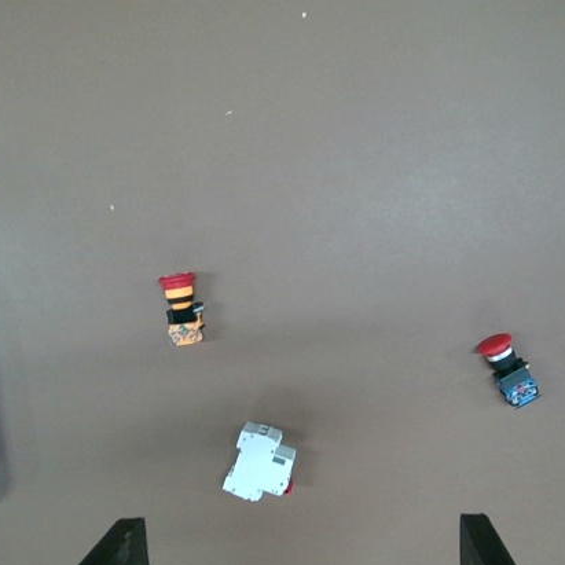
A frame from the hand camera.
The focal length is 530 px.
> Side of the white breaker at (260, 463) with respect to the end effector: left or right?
left
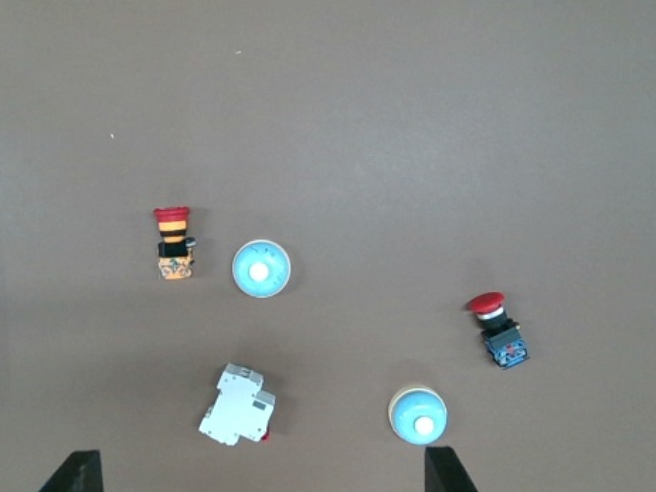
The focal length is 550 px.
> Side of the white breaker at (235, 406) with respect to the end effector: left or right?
left
